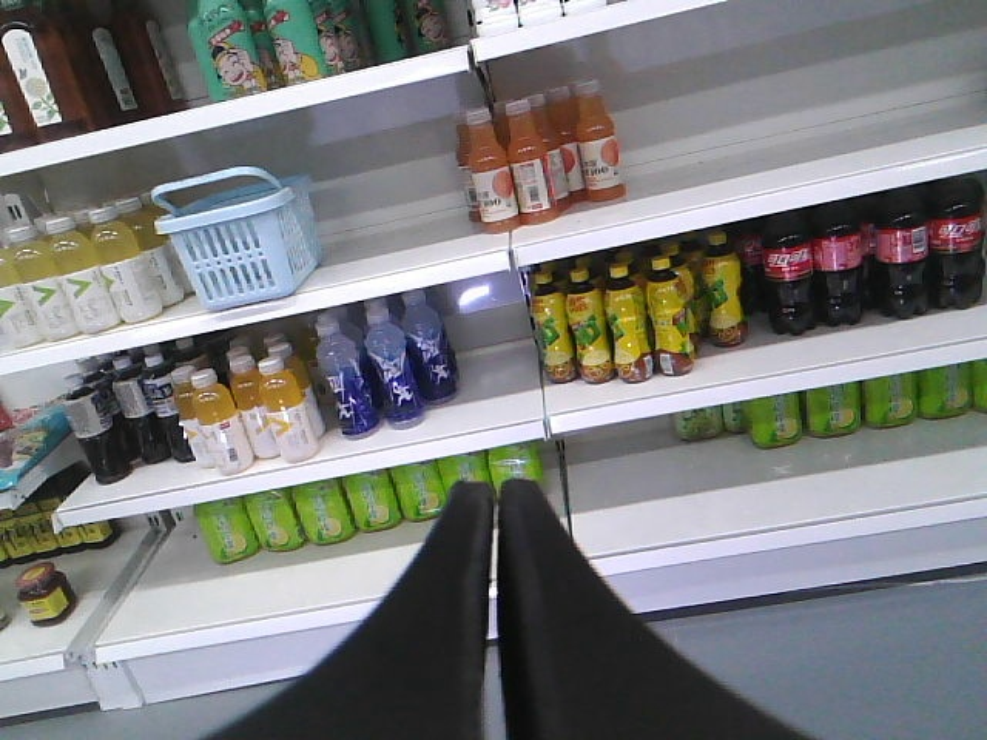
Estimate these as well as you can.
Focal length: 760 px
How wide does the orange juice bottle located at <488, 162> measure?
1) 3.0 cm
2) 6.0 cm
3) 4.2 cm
2
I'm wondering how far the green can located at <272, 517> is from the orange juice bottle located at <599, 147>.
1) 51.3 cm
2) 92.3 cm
2
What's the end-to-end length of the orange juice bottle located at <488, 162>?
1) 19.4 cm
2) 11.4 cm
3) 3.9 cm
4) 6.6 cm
1
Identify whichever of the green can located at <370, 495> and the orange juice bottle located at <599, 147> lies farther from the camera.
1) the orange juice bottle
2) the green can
2
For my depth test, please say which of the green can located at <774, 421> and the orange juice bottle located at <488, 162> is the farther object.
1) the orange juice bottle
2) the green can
2
